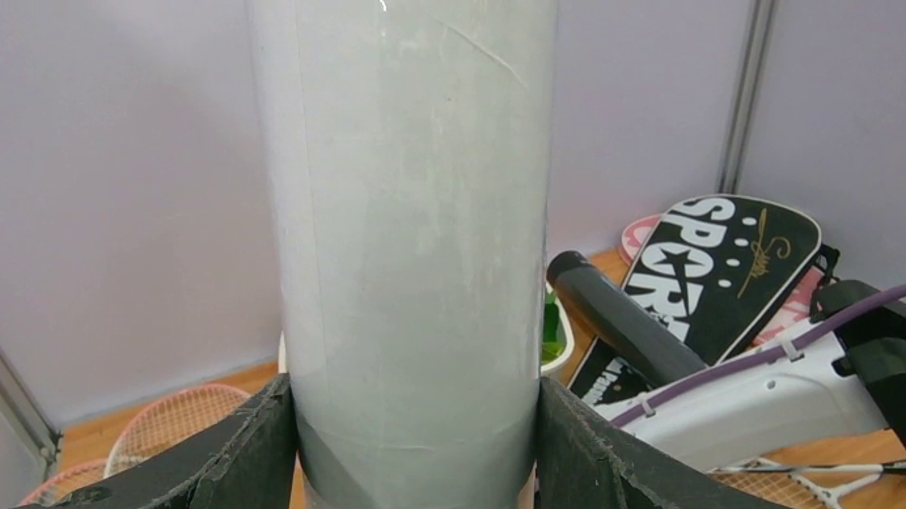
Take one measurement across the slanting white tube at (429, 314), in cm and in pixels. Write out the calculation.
True size ≈ 5.4 cm
Edges: (284, 314), (540, 314)
Apparent size = 540 - 284 = 256 px
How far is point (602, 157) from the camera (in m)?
0.922
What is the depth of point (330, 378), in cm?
11.6
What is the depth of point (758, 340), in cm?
73.4
